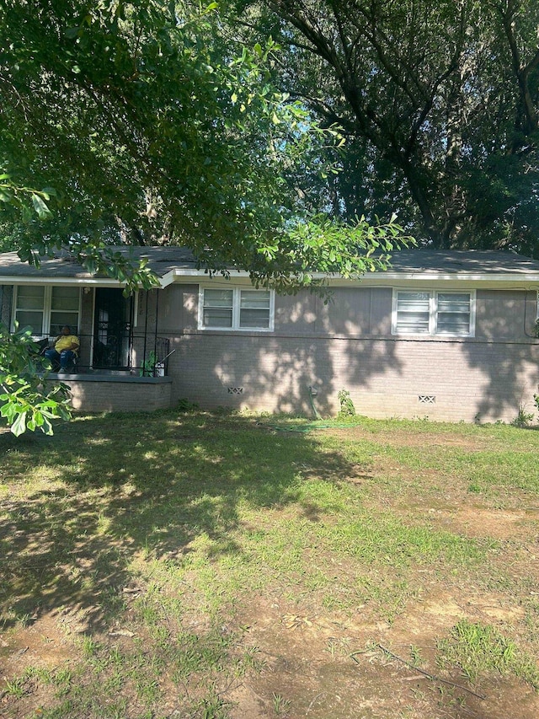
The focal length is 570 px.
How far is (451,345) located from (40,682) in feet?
34.6

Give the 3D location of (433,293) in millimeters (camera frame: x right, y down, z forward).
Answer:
(3470, -1391, 12164)

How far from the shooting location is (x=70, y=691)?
282 centimetres

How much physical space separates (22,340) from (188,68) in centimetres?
261

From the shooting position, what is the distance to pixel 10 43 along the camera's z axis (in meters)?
4.39

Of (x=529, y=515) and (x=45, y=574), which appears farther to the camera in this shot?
(x=529, y=515)

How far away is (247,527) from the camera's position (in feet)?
16.7

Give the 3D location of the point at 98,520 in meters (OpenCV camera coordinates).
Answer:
(-1.56, 1.47, 5.24)

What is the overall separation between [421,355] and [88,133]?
847cm

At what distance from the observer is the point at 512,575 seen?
419cm

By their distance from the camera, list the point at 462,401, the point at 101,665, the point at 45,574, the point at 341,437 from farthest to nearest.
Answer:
the point at 462,401
the point at 341,437
the point at 45,574
the point at 101,665

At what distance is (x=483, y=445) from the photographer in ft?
30.1

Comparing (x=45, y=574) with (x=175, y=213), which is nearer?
(x=45, y=574)

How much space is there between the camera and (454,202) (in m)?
21.4

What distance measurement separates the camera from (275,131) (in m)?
5.32

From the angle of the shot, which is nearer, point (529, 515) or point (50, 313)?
point (529, 515)

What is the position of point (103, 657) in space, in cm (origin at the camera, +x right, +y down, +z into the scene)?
(-90, 161, 310)

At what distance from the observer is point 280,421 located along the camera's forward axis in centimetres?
1130

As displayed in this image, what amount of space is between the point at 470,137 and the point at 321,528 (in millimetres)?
19517

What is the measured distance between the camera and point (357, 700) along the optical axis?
110 inches

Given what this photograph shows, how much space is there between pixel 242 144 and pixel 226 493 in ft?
11.4

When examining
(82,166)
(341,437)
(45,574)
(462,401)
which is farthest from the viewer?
(462,401)

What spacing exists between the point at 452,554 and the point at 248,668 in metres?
2.17
